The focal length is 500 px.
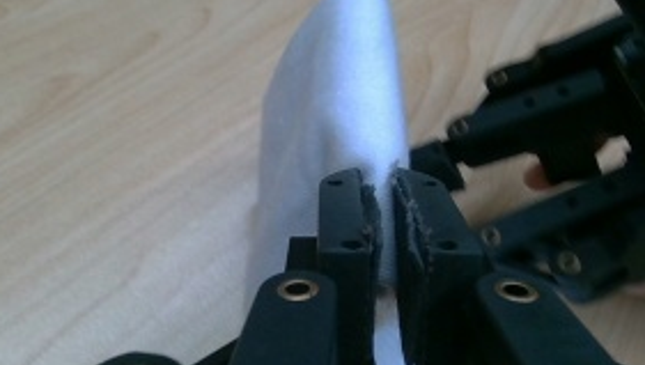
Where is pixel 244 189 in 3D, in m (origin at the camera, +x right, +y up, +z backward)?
(-0.031, -0.003, -0.196)

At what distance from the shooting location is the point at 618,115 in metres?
0.158

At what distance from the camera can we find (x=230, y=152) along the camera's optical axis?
206 mm

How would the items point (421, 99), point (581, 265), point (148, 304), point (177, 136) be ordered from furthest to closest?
point (421, 99)
point (177, 136)
point (148, 304)
point (581, 265)

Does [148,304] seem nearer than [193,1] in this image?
Yes

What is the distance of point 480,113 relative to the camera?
0.173m

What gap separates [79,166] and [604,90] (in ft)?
0.612

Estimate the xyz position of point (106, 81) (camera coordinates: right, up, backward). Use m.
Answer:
(-0.095, 0.044, -0.219)

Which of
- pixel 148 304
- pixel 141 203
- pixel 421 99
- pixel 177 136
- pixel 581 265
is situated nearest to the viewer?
pixel 581 265

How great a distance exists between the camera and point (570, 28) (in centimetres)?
30.9

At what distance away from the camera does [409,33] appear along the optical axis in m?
0.278

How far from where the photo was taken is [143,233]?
17.8cm

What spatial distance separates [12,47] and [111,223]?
0.353 feet

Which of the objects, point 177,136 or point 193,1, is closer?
point 177,136

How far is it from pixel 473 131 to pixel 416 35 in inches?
4.98

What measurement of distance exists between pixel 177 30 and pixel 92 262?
0.129 m

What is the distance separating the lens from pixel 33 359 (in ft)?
0.482

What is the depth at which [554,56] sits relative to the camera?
0.166 m

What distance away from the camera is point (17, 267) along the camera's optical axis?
0.534ft

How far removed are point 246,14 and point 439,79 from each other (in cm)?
10.7

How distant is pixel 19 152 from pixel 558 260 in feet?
0.627

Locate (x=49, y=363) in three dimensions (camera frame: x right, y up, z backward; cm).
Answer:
(-8.1, -5.4, -14.7)

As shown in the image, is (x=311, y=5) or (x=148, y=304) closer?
(x=148, y=304)
